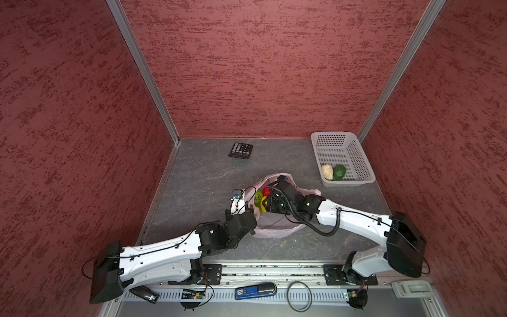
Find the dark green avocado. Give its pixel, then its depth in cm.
(339, 171), 100.1 cm
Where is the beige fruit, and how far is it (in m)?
(327, 171), 1.012 m
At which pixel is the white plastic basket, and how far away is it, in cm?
(344, 148), 118.1 cm
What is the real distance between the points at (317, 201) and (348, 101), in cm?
71.8
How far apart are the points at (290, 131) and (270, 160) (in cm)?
24.8
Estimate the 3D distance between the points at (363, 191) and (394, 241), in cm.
63.6
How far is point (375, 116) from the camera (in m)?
1.11
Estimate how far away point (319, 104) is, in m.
1.07
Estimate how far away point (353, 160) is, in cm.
110.0
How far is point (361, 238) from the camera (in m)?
0.85
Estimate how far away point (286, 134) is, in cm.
125.9
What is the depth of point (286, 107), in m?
1.08
